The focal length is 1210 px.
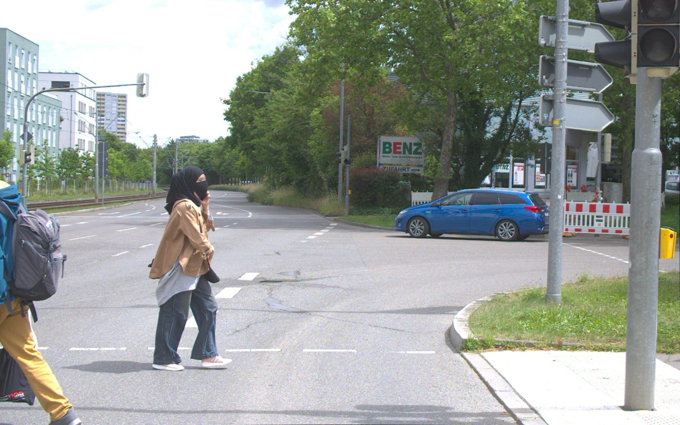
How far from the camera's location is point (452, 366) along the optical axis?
1036cm

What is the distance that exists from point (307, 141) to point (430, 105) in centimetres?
2136

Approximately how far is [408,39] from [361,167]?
11227 mm

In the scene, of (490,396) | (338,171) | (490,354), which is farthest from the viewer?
(338,171)

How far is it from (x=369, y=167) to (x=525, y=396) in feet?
153

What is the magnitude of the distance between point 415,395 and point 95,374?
8.63ft

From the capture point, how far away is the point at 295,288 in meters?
17.4

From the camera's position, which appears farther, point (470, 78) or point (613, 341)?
point (470, 78)

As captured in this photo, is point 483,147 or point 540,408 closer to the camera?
point 540,408

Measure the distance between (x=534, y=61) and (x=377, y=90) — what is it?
9.10m

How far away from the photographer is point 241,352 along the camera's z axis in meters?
11.2

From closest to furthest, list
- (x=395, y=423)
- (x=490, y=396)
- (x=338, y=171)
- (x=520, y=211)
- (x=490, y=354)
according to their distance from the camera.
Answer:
(x=395, y=423) < (x=490, y=396) < (x=490, y=354) < (x=520, y=211) < (x=338, y=171)

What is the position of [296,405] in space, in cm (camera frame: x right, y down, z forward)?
(-29, 138, 852)

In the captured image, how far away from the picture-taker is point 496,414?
8234 mm

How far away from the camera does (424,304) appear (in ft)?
50.7

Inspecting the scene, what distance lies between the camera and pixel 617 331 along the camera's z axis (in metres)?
12.0

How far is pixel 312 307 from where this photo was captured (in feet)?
48.9

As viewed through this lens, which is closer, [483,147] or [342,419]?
[342,419]

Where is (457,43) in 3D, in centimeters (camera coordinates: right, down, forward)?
(448, -616, 4562)

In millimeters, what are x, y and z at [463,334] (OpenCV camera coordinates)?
(1199, 1205, 11622)

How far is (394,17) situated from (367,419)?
119 feet

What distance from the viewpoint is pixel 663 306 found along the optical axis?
47.1ft

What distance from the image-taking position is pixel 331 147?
195 feet
